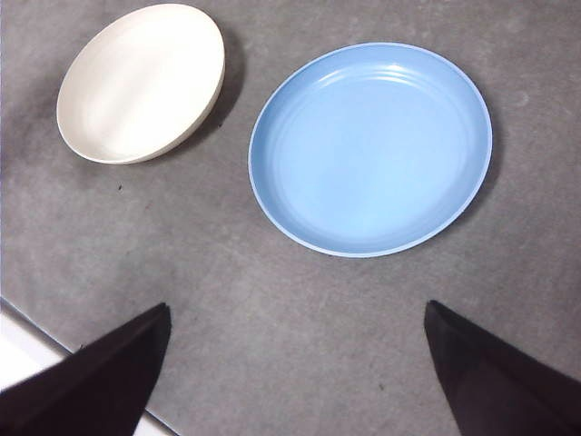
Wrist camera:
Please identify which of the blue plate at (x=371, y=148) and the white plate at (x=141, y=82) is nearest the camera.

The blue plate

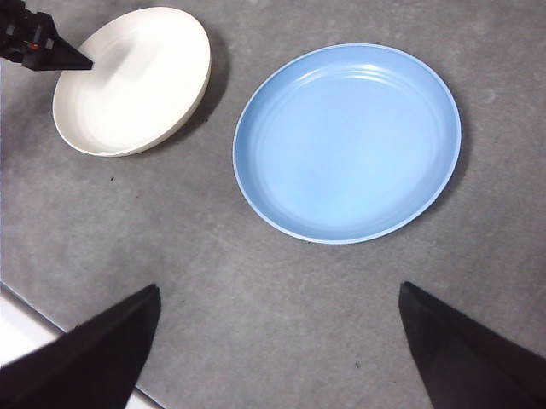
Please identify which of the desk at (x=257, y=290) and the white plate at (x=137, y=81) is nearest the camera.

The desk

